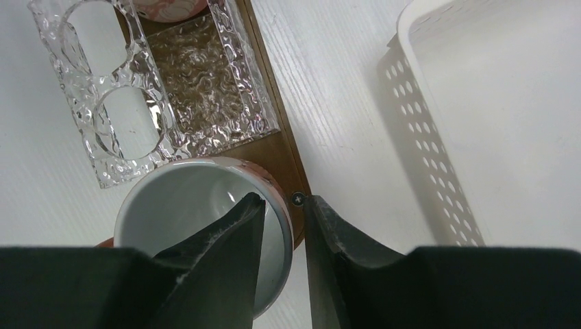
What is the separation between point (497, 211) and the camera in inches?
10.06

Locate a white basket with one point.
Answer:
[479,103]

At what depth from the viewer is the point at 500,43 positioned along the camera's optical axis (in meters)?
0.240

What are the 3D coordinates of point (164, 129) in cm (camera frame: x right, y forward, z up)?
(-6.3, 14.9, 1.7)

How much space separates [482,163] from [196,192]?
234mm

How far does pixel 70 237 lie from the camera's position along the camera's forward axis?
0.269m

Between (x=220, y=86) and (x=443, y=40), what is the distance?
7.30 inches

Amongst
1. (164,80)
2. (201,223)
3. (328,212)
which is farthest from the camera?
(164,80)

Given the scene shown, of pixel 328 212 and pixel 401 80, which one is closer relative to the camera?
pixel 328 212

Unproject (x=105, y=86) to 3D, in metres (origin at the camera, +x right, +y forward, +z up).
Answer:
(-0.093, 0.149, 0.039)

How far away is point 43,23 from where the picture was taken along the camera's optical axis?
0.486ft

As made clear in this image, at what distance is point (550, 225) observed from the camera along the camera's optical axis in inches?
10.06

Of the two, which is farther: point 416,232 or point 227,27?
point 416,232

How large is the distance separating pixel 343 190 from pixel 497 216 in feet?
0.450

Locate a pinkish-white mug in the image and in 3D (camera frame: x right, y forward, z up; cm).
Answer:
[185,206], at (-6.0, 17.1, -2.5)

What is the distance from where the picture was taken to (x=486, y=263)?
0.033m

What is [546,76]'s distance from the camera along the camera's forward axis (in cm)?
24.2

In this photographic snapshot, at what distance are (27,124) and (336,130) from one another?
27.2 cm

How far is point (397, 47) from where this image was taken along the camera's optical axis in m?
0.184

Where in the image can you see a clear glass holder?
(137, 90)
